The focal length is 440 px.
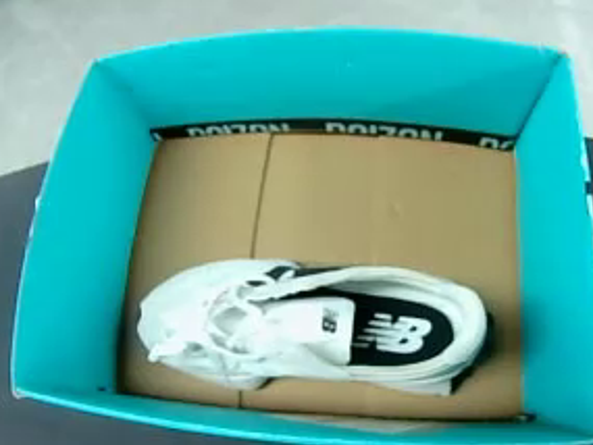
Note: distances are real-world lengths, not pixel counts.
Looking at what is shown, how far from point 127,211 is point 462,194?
339 mm

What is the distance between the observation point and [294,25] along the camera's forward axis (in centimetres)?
160.1

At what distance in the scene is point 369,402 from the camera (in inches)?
13.70

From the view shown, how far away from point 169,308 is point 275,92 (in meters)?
0.208

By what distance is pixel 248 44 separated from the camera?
340mm

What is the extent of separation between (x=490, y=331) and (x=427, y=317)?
0.079 metres

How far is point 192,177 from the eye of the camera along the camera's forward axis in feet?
1.529

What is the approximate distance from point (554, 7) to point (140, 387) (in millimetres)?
1911

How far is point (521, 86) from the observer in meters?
0.325

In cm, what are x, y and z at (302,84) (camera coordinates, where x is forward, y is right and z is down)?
(38.2, -0.1, -12.3)

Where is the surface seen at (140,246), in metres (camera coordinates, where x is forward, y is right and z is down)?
(0.452, -0.168, 0.018)

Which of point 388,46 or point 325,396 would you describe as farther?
point 325,396

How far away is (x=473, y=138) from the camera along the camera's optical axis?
408 mm

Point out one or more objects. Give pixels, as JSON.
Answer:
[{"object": "teal shoebox", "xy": [59, 242]}]

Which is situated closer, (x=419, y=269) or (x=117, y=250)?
(x=419, y=269)

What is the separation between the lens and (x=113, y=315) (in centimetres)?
41.4

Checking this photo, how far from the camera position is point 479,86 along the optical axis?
34.0 centimetres

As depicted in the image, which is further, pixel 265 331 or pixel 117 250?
pixel 117 250
